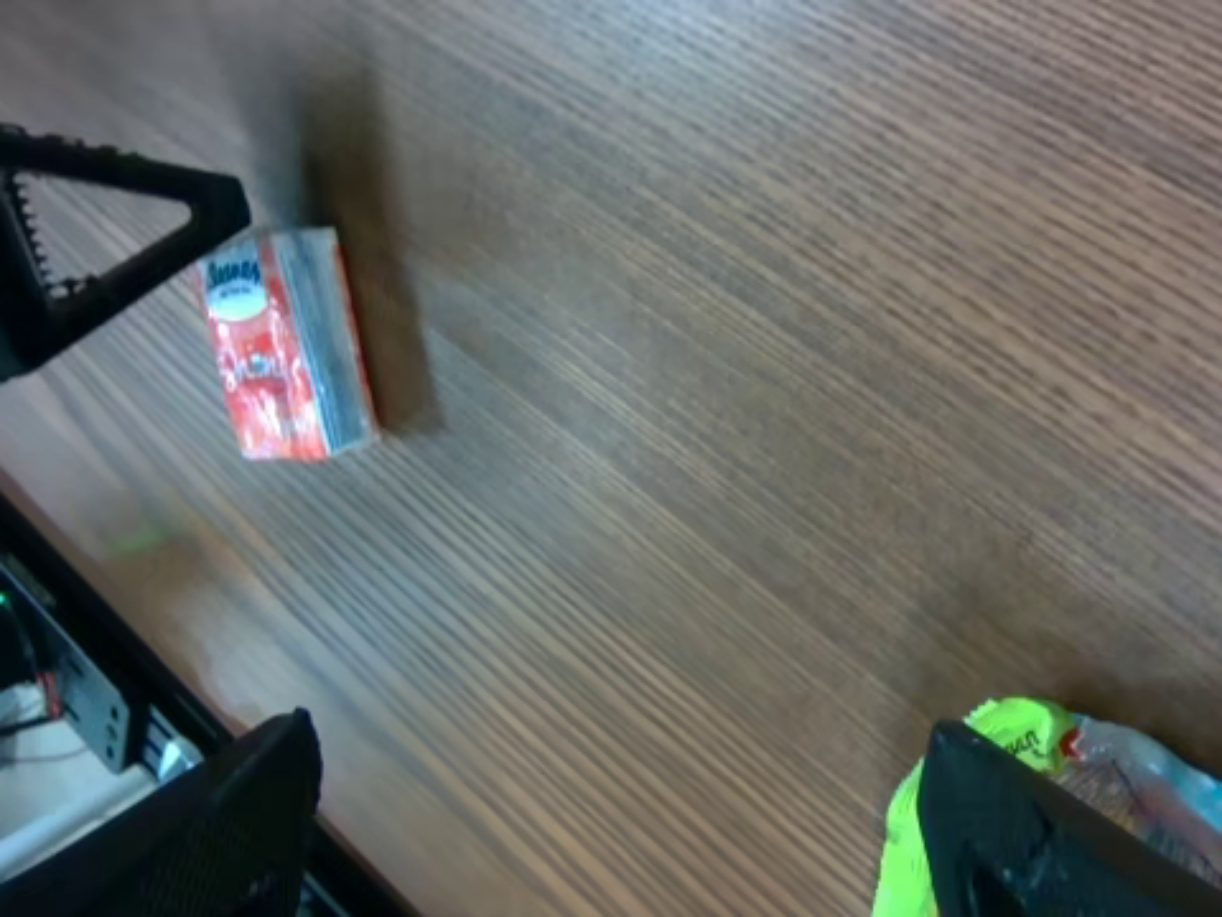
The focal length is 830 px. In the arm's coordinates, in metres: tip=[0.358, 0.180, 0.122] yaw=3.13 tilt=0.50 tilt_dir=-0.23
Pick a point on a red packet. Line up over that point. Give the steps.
Red packet: at (278, 304)
Spot straight below the gripper: (871, 446)
Offset right in the image ~ -0.185 m
Offset up in the image ~ 0.025 m
Image right, in the arm's axes = (cos(yaw), sin(yaw)) = (cos(3.13), sin(3.13)) = (-1.000, 0.012)
Image up, in the arm's axes = (-sin(yaw), cos(yaw)) = (-0.012, -1.000)
Move = offset right * image right + offset up * image up = -0.185 * (-1.000, 0.012) + 0.025 * (-0.012, -1.000) = (0.185, -0.027) m
New position = tip + move = (0.358, 0.180) + (0.185, -0.027) = (0.543, 0.153) m
Distance to move = sqrt(0.185**2 + (-0.027)**2) = 0.187 m
Lined up before the move (within 0.02 m)? 0.187 >= 0.02, so no
